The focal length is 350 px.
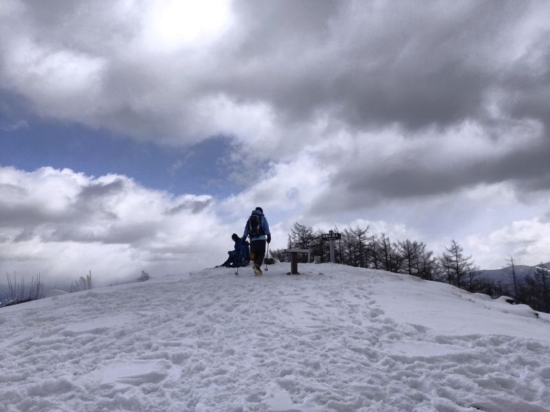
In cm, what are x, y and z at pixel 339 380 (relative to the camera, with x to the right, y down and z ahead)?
(96, 262, 524)

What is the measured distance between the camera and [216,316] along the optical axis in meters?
8.46

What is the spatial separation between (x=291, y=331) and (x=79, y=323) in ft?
16.3

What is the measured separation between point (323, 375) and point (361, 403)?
78 cm

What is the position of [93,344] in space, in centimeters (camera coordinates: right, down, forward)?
(-359, 274, 689)

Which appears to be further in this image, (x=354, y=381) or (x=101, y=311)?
(x=101, y=311)

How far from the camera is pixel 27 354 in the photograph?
656cm

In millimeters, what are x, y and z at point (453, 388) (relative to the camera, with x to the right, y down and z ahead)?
(2629, 2690, 5145)

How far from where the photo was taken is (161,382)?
535 cm

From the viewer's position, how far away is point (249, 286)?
469 inches

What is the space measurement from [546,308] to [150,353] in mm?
64758

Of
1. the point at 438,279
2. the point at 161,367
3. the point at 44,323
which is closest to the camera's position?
the point at 161,367

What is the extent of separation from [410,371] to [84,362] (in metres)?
5.49

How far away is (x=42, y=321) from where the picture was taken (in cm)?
848

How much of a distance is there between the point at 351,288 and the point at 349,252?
33029 millimetres

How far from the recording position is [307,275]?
14.6 metres

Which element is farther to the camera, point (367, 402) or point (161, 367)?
point (161, 367)

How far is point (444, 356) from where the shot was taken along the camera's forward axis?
596 centimetres

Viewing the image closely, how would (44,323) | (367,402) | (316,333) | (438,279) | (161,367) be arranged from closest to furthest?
(367,402) → (161,367) → (316,333) → (44,323) → (438,279)

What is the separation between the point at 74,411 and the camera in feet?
15.3

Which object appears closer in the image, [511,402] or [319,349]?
[511,402]

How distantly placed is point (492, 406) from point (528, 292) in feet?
223

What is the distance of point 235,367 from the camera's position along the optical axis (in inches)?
226
